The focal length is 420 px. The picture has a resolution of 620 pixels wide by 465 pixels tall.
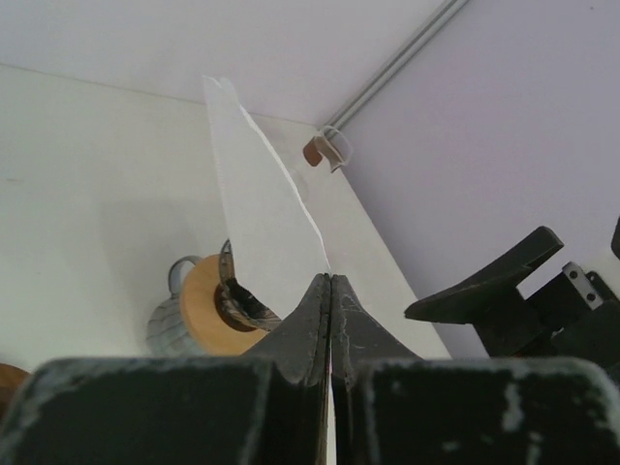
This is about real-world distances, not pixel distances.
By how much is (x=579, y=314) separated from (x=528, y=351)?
1.79 inches

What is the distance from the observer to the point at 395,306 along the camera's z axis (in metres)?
0.81

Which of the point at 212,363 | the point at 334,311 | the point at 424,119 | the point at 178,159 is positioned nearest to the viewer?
the point at 212,363

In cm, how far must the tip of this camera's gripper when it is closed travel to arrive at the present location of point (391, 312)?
67.9

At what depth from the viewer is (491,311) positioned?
32.2cm

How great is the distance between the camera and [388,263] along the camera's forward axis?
35.02 inches

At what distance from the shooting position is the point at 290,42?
728 mm

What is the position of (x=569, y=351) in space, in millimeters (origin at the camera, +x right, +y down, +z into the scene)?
(175, 80, 268)

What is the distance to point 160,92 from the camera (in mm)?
694

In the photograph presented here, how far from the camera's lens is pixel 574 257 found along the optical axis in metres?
0.73

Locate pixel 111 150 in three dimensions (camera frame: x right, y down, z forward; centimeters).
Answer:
(-26.5, -11.0, 57.4)

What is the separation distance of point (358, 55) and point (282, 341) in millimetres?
861

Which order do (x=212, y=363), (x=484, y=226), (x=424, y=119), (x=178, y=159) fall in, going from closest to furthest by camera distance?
(x=212, y=363) → (x=178, y=159) → (x=484, y=226) → (x=424, y=119)

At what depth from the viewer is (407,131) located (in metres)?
0.92

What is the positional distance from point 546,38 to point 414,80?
0.874 feet

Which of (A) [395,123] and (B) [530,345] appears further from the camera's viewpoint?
(A) [395,123]

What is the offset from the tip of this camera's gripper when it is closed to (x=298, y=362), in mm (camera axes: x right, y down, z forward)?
(-10, 5, -75)

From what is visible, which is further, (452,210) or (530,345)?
(452,210)

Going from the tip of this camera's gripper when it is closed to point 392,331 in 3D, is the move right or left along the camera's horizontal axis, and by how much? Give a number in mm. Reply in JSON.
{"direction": "right", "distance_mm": 146}

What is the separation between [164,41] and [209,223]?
0.27 meters

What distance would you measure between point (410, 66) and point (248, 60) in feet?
1.25

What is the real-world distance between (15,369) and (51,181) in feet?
0.75

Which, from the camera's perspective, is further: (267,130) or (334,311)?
(267,130)

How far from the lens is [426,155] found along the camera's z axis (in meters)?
0.90

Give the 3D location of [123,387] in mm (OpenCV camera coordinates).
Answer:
(-14, 12, 33)

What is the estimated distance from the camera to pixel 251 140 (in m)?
0.17

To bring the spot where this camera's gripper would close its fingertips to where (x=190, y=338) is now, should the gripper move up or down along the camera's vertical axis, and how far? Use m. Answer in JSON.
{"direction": "down", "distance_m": 0.088}
